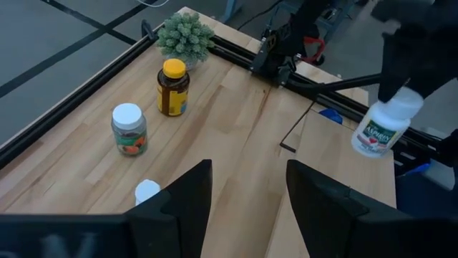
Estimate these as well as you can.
1. A helper must lay a rope straight from the camera to one object. Which requires the longest rope, the yellow cap at x=174, y=68 or the white-capped bottle at x=385, y=122?
[A] the white-capped bottle
[B] the yellow cap
[B]
2. A point one quarter of the way from the yellow cap at x=174, y=68 toward the white-capped bottle at x=385, y=122 lies on which side of the yellow cap at x=174, y=68, left or right?
[A] left
[B] right
[B]
3. Using the usual image convention with the origin at the top-left corner, which has a smaller row index: the yellow cap at x=174, y=68 or the white-capped bottle at x=385, y=122?
[A] the yellow cap
[B] the white-capped bottle
[A]
4. If a printed copy of the photo were rotated by 180 degrees twice, where would the white-capped bottle at x=385, y=122 be, left or right?
[A] right
[B] left
[A]
